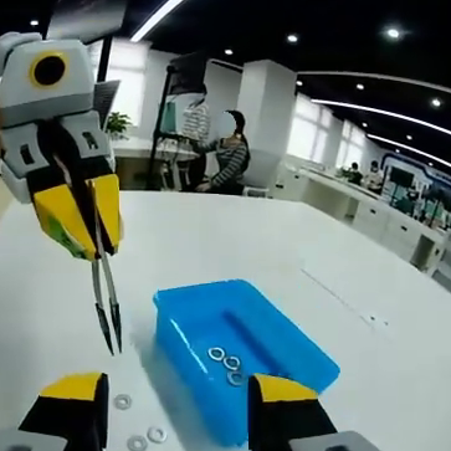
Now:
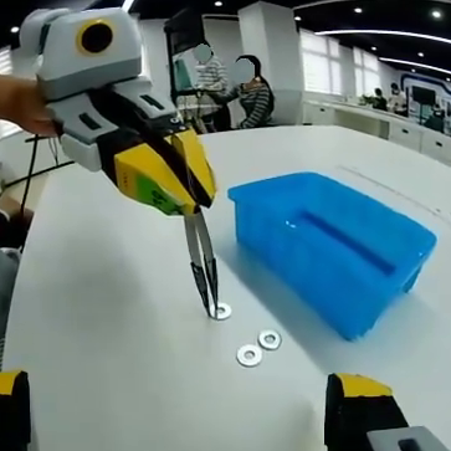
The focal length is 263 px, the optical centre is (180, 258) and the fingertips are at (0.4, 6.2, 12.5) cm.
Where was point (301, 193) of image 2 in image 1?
[226, 299]
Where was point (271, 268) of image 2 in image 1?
[176, 369]
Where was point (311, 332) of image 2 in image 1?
[194, 433]
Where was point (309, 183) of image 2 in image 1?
[236, 291]
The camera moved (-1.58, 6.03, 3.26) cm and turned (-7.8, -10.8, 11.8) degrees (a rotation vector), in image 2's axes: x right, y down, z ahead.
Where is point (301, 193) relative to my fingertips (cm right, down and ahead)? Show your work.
In image 1: (226, 299)
Lens distortion: too large to triangulate
Depth ≈ 26.9 cm
Right of the camera ≈ 13.7 cm
Down from the camera ≈ -7.5 cm
From the fingertips = (right, down, depth) − fingertips = (13.7, -7.5, 26.9) − (0.4, 6.2, 12.5) = (13.3, -13.7, 14.4) cm
Would the fingertips close on that exact spot? no
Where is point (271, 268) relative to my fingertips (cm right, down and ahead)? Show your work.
In image 1: (176, 369)
Lens distortion: too large to triangulate
Depth ≈ 21.5 cm
Right of the camera ≈ 7.8 cm
Down from the camera ≈ 0.9 cm
From the fingertips = (right, down, depth) − fingertips = (7.8, 0.9, 21.5) − (0.4, 6.2, 12.5) = (7.4, -5.3, 9.0) cm
Would the fingertips close on that exact spot? no
